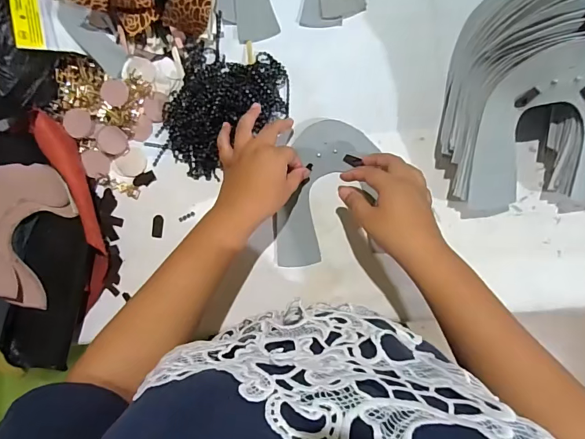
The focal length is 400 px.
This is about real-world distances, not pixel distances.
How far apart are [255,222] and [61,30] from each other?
13.06 inches

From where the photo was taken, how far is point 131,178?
0.48 metres

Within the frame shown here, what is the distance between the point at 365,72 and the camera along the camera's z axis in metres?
0.50

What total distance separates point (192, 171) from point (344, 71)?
0.725ft

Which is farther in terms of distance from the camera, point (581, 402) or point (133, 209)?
point (133, 209)

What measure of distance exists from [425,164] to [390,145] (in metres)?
0.04

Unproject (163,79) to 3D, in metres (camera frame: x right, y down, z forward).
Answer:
(-0.163, -0.175, 0.483)

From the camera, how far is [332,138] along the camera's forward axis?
0.48 m

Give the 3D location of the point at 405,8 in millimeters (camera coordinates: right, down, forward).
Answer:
(128, -248, 496)

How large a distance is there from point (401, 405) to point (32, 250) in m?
0.46

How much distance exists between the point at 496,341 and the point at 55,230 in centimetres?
48.0

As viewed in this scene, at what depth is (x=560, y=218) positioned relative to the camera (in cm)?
47.2

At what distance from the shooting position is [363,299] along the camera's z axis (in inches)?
18.03

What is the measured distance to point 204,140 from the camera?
457 mm

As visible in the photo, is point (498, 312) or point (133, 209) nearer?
point (498, 312)

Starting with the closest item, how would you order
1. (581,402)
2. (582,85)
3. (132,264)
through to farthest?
1. (581,402)
2. (582,85)
3. (132,264)

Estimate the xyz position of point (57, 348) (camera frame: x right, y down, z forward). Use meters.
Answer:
(-0.288, 0.157, 0.444)

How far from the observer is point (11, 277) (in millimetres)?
427

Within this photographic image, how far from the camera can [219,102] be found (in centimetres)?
45.3

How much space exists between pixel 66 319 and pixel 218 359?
1.027 ft

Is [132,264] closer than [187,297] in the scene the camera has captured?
No

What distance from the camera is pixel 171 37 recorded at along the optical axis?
47.9 cm

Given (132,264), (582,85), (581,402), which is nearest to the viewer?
(581,402)
